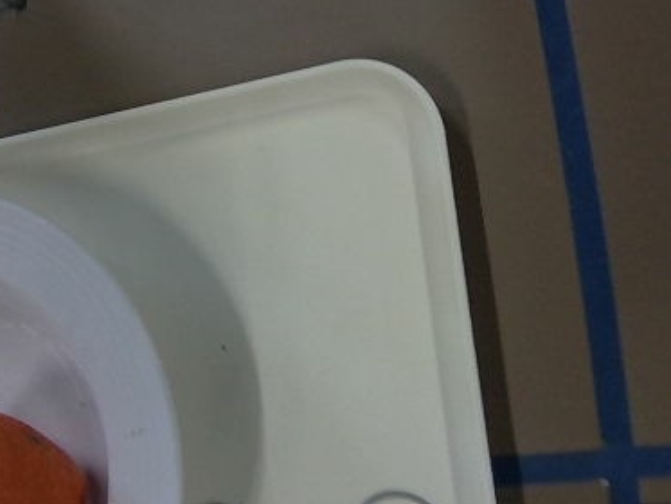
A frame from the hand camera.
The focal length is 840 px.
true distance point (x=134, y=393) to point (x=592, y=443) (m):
0.154
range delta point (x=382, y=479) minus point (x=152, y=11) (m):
-0.046
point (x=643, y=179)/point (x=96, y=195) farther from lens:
point (x=96, y=195)
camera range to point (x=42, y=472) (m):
0.294
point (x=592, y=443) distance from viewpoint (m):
0.276
